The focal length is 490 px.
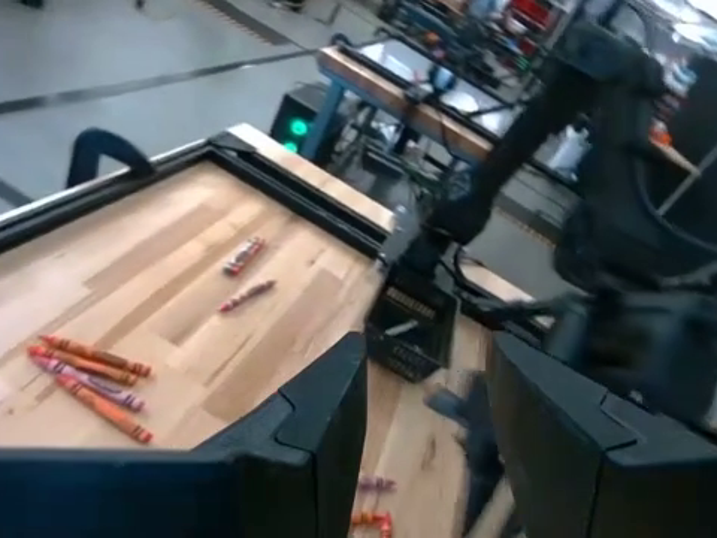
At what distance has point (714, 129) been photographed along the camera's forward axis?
356.5 centimetres

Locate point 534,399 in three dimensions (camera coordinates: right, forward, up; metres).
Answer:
(0.028, 0.076, -0.021)

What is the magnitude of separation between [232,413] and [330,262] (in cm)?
29.9

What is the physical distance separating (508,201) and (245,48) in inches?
99.95

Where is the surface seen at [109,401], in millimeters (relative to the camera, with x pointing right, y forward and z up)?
(-202, 405, -108)

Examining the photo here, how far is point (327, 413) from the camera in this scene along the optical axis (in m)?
0.067

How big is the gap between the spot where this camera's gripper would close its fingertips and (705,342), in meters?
0.268

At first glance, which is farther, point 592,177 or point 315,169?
point 315,169

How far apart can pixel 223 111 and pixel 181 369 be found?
2.881m

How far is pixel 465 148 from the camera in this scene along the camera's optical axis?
64.67 inches

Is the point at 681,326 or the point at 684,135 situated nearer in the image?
the point at 681,326

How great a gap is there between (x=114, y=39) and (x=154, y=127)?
104.0cm

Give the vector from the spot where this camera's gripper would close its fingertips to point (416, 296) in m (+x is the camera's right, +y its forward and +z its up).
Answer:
(0.066, 0.583, -0.020)

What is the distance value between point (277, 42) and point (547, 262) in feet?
10.460

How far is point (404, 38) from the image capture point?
256.2 centimetres

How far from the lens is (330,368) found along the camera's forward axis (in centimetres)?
8.3

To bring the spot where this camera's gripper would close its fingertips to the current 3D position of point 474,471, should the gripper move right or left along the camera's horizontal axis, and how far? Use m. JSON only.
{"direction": "right", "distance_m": 0.075}

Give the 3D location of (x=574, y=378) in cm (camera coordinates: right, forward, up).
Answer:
(3.5, 7.7, -1.8)

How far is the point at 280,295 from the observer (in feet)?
1.966

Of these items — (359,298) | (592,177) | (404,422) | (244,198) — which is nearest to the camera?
(592,177)

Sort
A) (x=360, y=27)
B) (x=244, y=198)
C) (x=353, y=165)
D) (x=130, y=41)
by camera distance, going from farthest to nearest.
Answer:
1. (x=360, y=27)
2. (x=130, y=41)
3. (x=353, y=165)
4. (x=244, y=198)

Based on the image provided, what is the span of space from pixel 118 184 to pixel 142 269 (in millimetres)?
139

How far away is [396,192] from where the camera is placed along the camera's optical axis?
2845 millimetres

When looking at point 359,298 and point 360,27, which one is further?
point 360,27

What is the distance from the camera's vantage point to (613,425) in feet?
0.204

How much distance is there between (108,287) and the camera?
49.6 centimetres

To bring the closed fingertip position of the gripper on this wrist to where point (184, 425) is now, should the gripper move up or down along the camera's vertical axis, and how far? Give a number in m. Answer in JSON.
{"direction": "down", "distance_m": 0.113}
